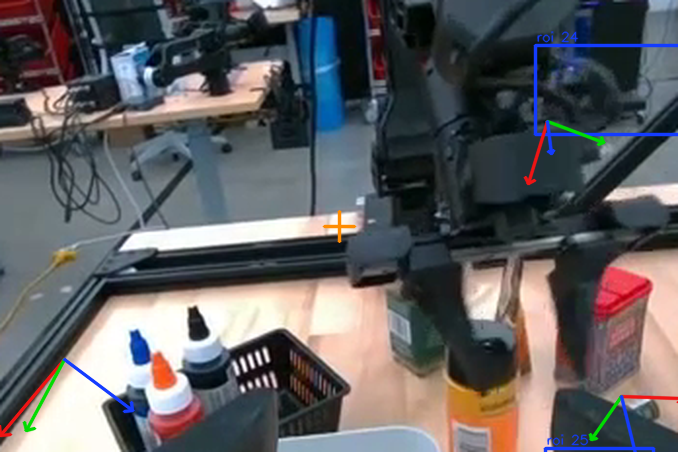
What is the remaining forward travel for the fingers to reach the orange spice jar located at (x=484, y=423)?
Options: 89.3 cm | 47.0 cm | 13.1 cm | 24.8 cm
24.8 cm
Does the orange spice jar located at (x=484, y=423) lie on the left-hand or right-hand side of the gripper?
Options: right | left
right
